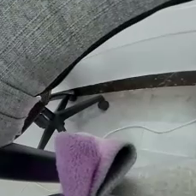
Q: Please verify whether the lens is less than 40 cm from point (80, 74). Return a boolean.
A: false
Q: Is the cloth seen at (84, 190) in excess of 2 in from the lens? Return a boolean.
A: true
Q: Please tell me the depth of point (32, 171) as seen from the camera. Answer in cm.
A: 11.0 cm
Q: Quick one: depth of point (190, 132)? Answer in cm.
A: 51.1 cm
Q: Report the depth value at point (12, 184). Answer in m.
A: 0.946 m
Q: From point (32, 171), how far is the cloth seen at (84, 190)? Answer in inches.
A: 2.8 in
